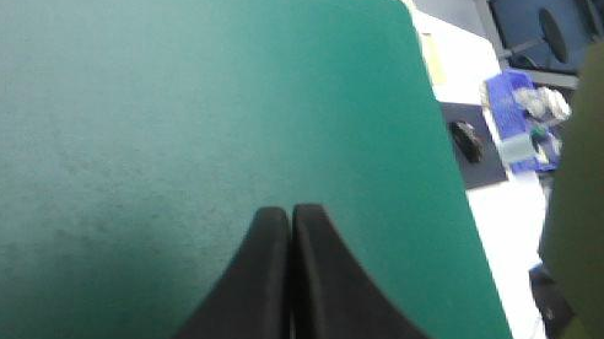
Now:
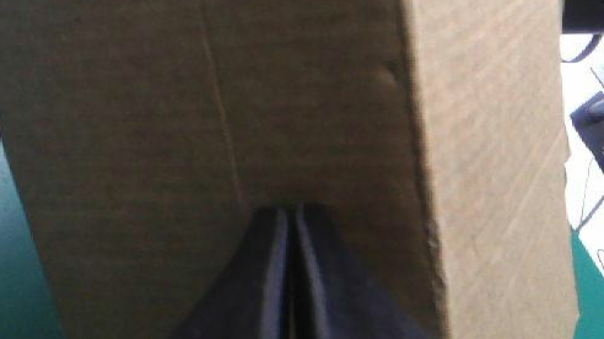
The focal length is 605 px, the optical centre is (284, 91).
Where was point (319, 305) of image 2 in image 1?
on the gripper
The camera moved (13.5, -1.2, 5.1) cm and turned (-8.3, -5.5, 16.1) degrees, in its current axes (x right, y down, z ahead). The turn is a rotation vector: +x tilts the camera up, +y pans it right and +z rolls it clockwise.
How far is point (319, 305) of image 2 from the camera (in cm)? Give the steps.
Match in image 1: it moves with the camera, so can't triangulate
Depth by eye: about 8.1 cm
